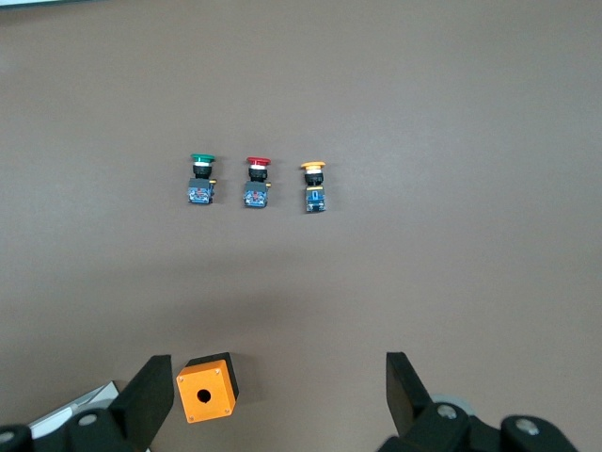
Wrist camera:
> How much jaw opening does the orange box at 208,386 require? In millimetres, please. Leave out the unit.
87
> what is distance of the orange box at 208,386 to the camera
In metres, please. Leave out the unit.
0.563
